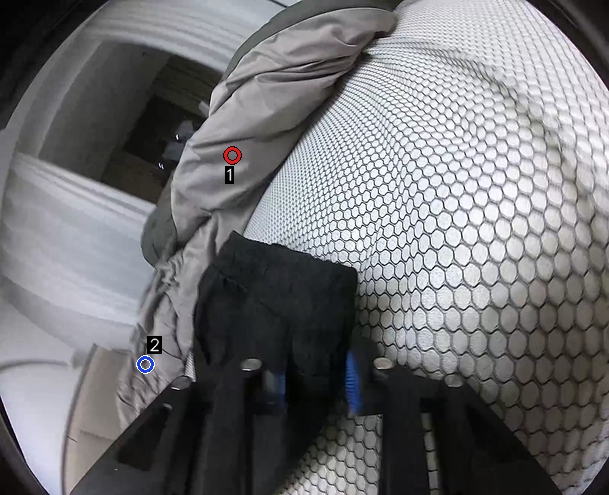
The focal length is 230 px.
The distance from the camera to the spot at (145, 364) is 79.8 centimetres.
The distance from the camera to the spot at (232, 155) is 37.5 centimetres.
